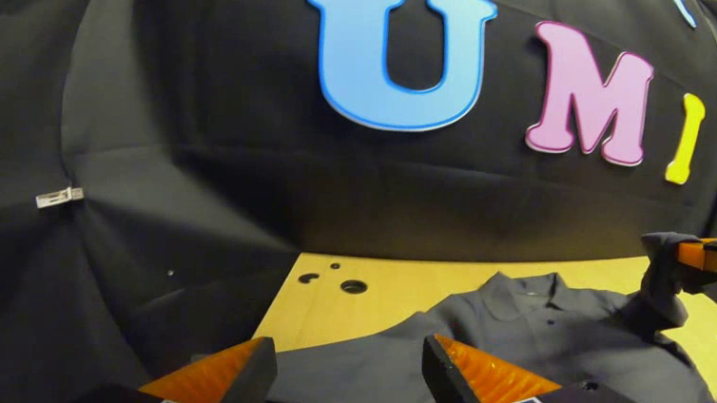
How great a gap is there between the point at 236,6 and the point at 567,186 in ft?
2.56

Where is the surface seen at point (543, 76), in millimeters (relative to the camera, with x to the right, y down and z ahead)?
(352, -269, 454)

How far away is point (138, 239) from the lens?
0.48 meters

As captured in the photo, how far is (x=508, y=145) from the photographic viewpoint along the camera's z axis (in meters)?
0.53

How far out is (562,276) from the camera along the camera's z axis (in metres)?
0.60

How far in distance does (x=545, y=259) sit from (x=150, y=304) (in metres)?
0.92

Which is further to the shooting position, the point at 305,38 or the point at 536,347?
the point at 305,38

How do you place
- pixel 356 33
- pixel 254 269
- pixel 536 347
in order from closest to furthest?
1. pixel 536 347
2. pixel 356 33
3. pixel 254 269

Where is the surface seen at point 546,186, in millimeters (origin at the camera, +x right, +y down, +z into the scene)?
(399, -38, 560)

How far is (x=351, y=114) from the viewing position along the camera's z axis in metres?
0.51

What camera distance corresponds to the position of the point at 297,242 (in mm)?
671

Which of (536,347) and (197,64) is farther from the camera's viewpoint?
(197,64)

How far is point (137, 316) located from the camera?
1.523ft

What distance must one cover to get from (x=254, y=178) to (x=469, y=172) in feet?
1.38

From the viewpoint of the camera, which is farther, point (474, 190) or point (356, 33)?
point (474, 190)

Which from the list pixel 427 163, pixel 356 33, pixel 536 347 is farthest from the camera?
pixel 427 163

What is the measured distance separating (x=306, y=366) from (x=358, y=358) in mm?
73

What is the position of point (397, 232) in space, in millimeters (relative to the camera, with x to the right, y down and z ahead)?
(85, 75, 646)

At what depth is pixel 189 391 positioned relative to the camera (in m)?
0.08

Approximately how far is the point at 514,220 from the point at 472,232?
0.10 metres

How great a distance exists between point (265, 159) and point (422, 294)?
0.42 metres

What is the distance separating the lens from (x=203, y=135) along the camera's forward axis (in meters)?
0.53

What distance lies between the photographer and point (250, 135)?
1.749ft
